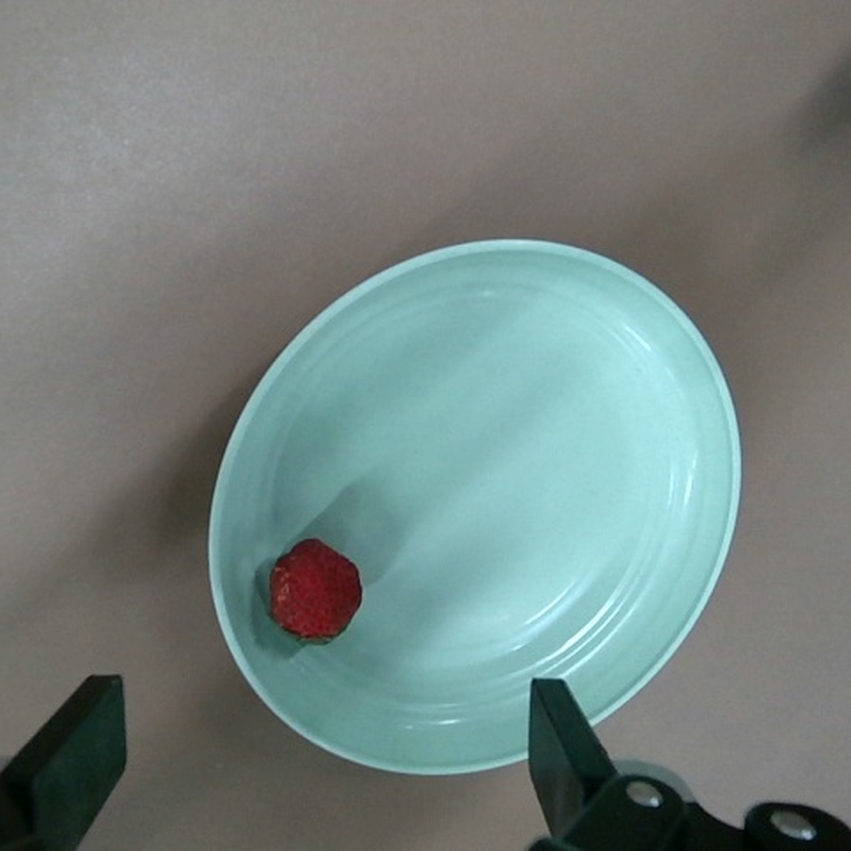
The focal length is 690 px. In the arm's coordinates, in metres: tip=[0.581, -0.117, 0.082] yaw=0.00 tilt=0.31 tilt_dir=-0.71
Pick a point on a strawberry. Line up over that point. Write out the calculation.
Strawberry: at (314, 584)
Spot straight below the gripper: (292, 563)
Gap right in the picture ~ 0.007 m
Gap up in the picture ~ -0.006 m
Picture right, in the arm's axes = (cos(yaw), sin(yaw)) = (cos(0.00), sin(0.00)) = (1.000, 0.000)
Picture up, in the arm's axes = (-sin(yaw), cos(yaw)) = (0.000, 1.000)
Move = gap right * picture right + gap up * picture up = 0.007 * (1.000, 0.000) + (-0.006) * (0.000, 1.000) = (0.007, -0.006) m
Target = tip + move = (0.581, -0.117) + (0.007, -0.006) = (0.588, -0.123) m
Length of the move = sqrt(0.007**2 + (-0.006)**2) = 0.009 m
Lined up to begin with (within 0.02 m)? 0.009 < 0.02, so yes
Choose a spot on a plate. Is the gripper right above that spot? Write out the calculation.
Plate: at (502, 424)
Spot straight below the gripper: (292, 563)
Gap right in the picture ~ 0.081 m
Gap up in the picture ~ 0.037 m
Picture right, in the arm's axes = (cos(yaw), sin(yaw)) = (cos(0.00), sin(0.00)) = (1.000, 0.000)
Picture up, in the arm's axes = (-sin(yaw), cos(yaw)) = (0.000, 1.000)
Move = gap right * picture right + gap up * picture up = 0.081 * (1.000, 0.000) + 0.037 * (0.000, 1.000) = (0.081, 0.037) m
Target = tip + move = (0.581, -0.117) + (0.081, 0.037) = (0.662, -0.080) m
Length of the move = sqrt(0.081**2 + 0.037**2) = 0.089 m
Lined up (within 0.02 m)? 0.089 >= 0.02, so no
